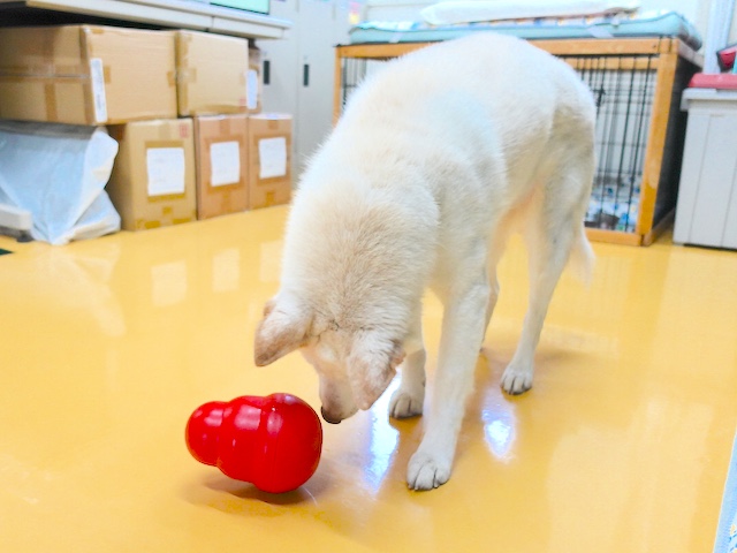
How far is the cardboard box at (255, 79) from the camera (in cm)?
375.6
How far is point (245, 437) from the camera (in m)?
1.127
